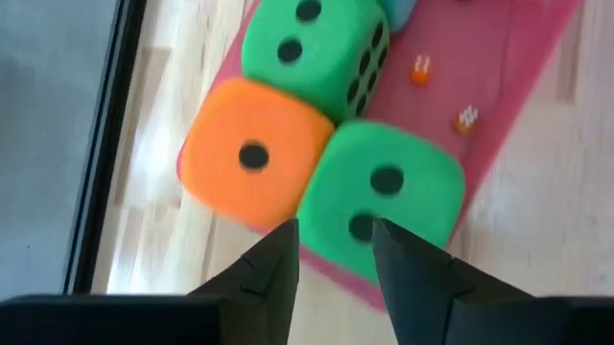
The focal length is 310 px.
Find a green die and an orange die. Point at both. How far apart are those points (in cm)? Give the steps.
Green die: at (387, 176), depth ≈ 16.0 cm
Orange die: at (259, 135), depth ≈ 17.8 cm
Difference in the image plane ≈ 7.2 cm
Depth difference = 17.8 - 16.0 = 1.8 cm
Straight-line distance = √(difference in the image plane² + depth difference²) = √(7.2² + 1.8²) = 7.4 cm
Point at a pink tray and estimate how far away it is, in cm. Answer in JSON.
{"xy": [486, 39], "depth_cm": 22.8}
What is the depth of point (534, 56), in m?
0.218
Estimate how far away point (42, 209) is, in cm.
144.7
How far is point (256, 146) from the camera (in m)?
0.178
